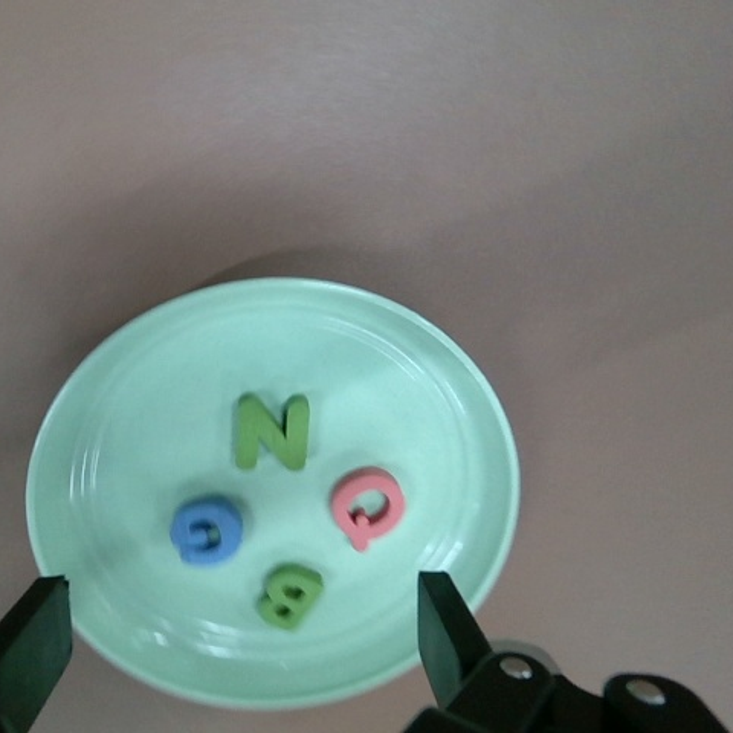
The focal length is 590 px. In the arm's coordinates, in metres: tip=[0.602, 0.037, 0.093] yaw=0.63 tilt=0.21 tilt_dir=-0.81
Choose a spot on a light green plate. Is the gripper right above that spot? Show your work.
Light green plate: at (135, 439)
Going straight down, the gripper lands at: (249, 444)
Offset right in the image ≈ -0.048 m
Offset up in the image ≈ 0.003 m
Image right, in the arm's axes = (cos(yaw), sin(yaw)) = (cos(0.63), sin(0.63)) = (0.808, 0.589)
Image up, in the arm's axes = (-sin(yaw), cos(yaw)) = (-0.589, 0.808)
Move = offset right × image right + offset up × image up = -0.048 × (0.808, 0.589) + 0.003 × (-0.589, 0.808) = (-0.041, -0.026) m
Target = tip + move = (0.602, 0.037) + (-0.041, -0.026) = (0.561, 0.011) m
Length of the move = √((-0.041)² + (-0.026)²) = 0.049 m
Lined up (within 0.02 m)? 0.049 ≥ 0.02, so no
